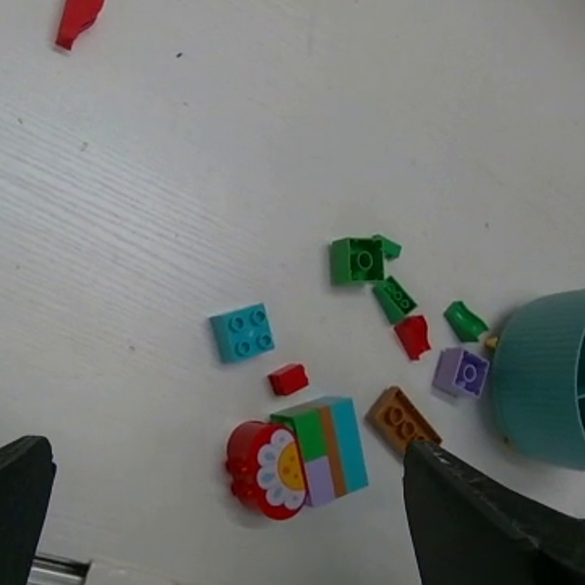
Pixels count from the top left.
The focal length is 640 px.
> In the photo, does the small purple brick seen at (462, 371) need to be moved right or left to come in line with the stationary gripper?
left
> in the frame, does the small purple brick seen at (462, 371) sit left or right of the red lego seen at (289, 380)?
right
